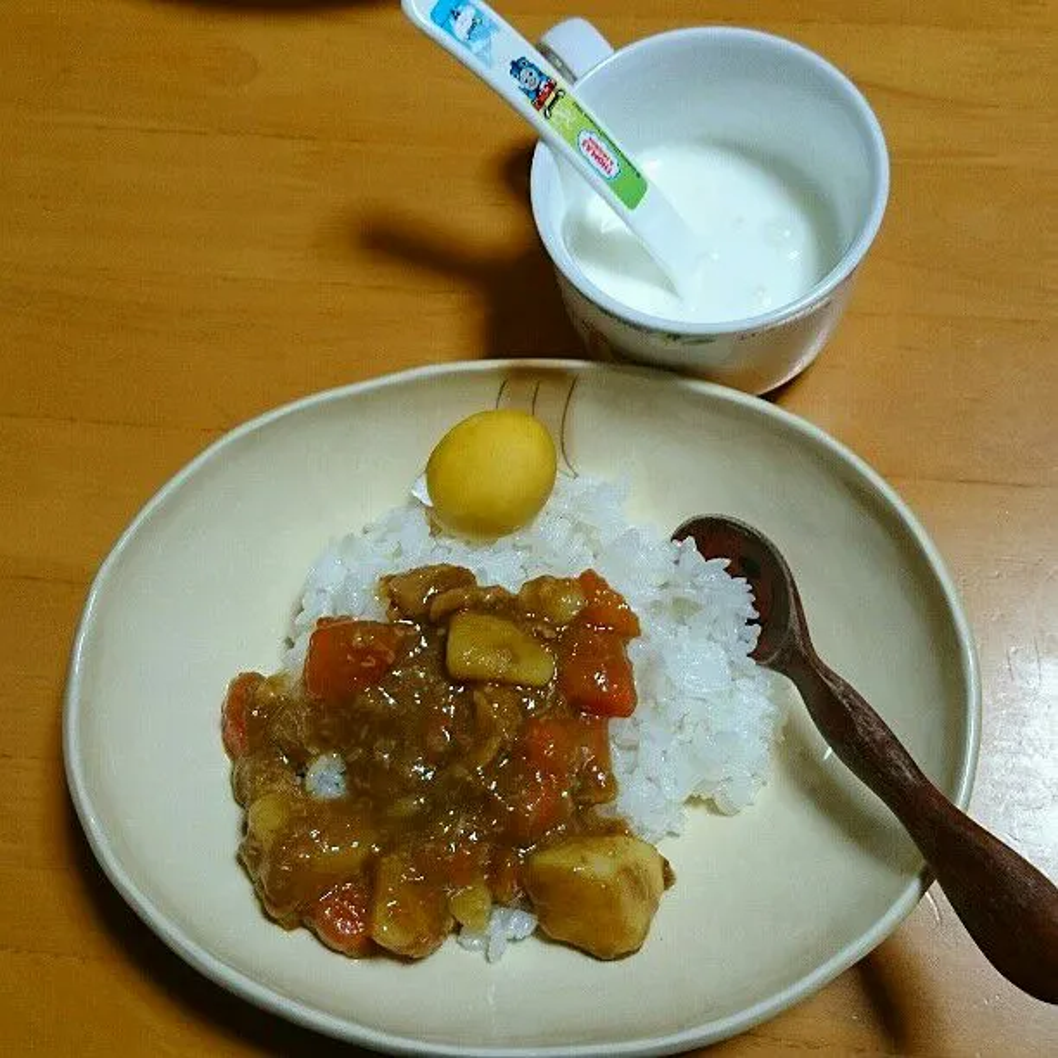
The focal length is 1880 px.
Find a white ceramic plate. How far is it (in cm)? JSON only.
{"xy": [728, 866], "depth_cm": 43.5}
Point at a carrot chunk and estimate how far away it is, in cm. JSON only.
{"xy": [350, 656], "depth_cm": 43.2}
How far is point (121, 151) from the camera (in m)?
0.541
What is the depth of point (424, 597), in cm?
44.2
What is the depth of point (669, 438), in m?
0.467
